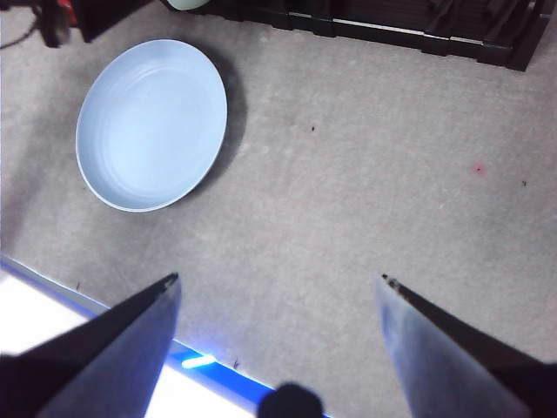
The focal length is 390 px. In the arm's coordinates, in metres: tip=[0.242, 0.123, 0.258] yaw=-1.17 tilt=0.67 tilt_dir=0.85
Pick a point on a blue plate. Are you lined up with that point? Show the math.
Blue plate: at (151, 122)
Where the gripper would land if it went straight down: (367, 292)
Gap right in the image ≈ -0.245 m
Gap up in the image ≈ 0.195 m
Image right, in the arm's axes = (cos(yaw), sin(yaw)) = (cos(-1.17), sin(-1.17)) = (0.390, -0.921)
Image up, in the arm's axes = (-sin(yaw), cos(yaw)) = (0.921, 0.390)
Move = gap right * image right + gap up * image up = -0.245 * (0.390, -0.921) + 0.195 * (0.921, 0.390) = (0.084, 0.302) m
Goal = tip + move = (0.242, 0.123) + (0.084, 0.302) = (0.326, 0.425) m
Length of the move = sqrt(0.084^2 + 0.302^2) = 0.313 m
Lined up (within 0.02 m)? 0.313 >= 0.02, so no
